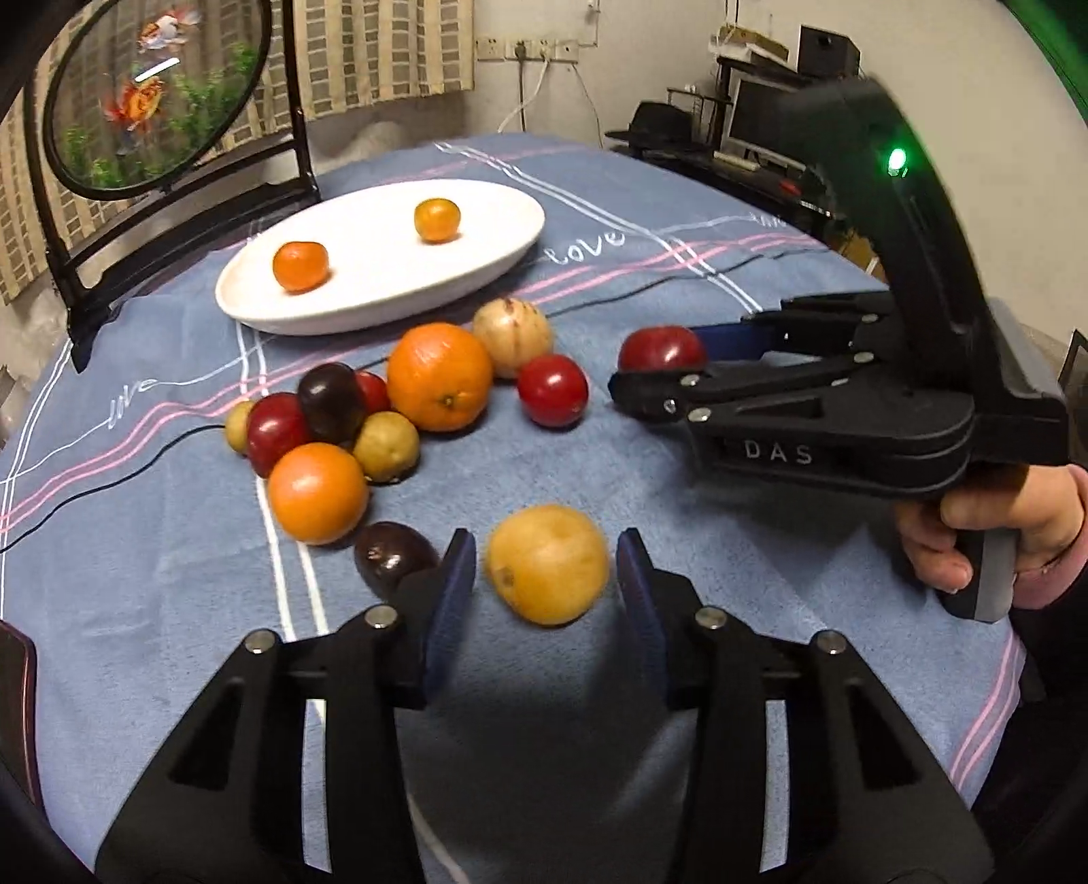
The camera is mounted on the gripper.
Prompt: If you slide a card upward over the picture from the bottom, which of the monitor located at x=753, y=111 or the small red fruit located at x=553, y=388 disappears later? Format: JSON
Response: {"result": "the monitor"}

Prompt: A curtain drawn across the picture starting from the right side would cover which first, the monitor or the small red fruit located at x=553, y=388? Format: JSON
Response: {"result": "the monitor"}

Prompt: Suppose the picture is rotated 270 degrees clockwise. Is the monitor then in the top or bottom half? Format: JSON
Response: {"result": "top"}

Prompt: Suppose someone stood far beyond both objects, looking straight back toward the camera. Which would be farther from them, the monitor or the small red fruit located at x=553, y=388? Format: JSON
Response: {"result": "the small red fruit"}

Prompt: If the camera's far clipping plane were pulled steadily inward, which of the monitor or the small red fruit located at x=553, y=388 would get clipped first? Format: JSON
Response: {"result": "the monitor"}

